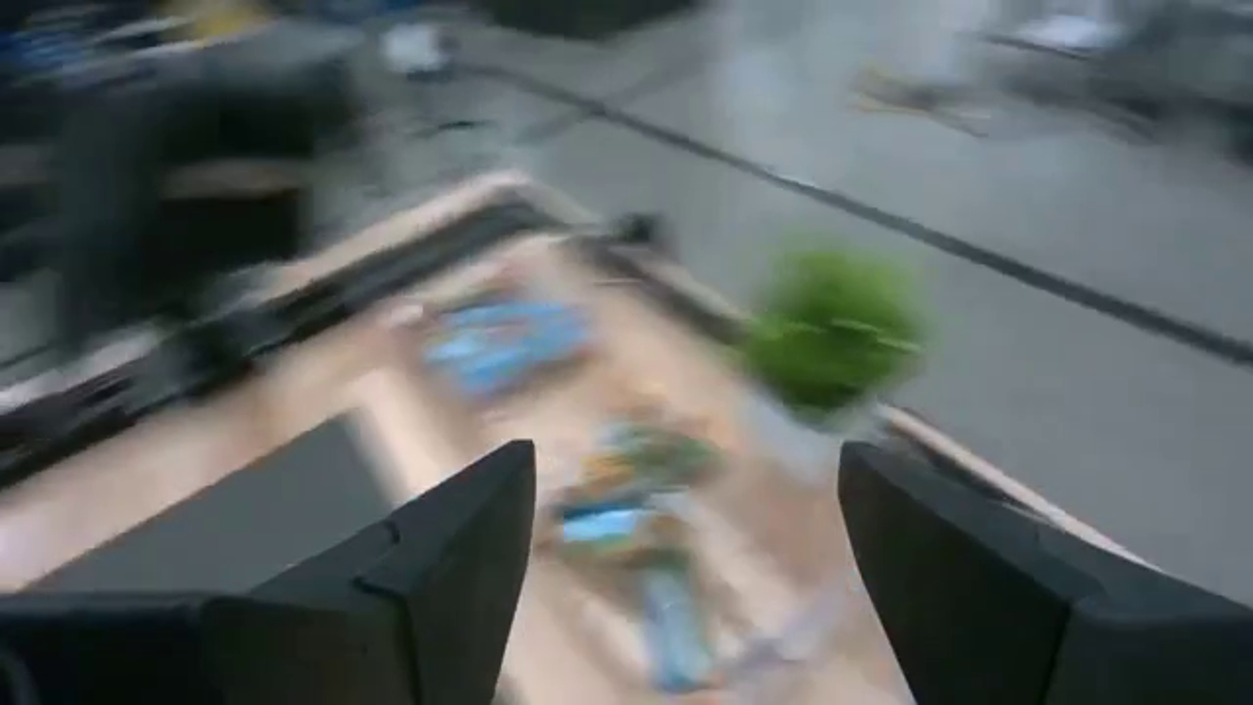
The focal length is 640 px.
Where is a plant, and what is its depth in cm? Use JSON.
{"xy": [833, 335], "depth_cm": 33.9}
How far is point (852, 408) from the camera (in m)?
0.367
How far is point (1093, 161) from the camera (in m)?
2.327
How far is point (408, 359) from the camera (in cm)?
58.1
